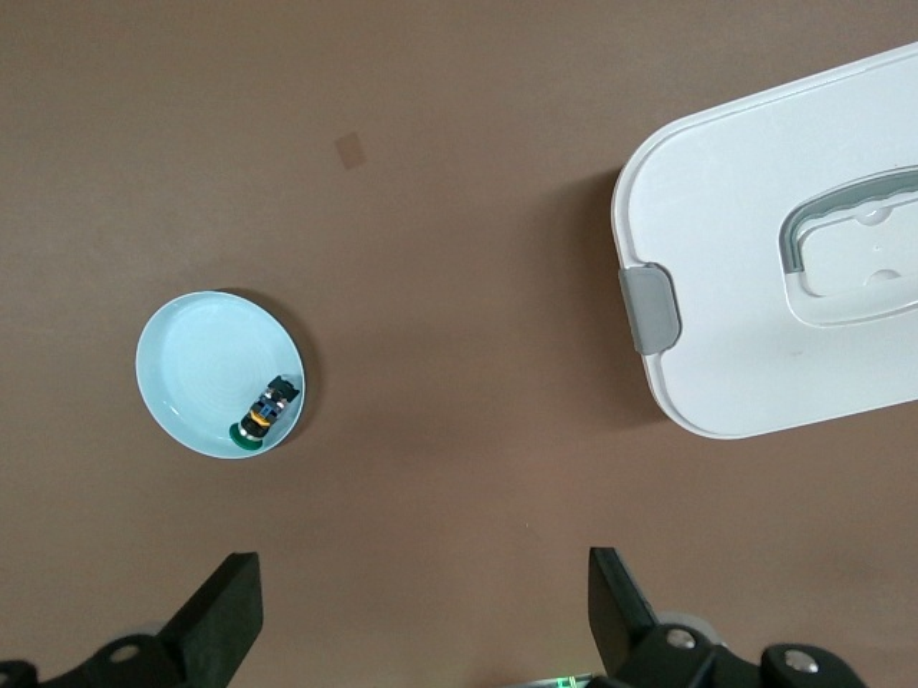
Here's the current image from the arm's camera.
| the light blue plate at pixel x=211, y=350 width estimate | 185 mm |
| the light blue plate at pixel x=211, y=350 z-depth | 594 mm |
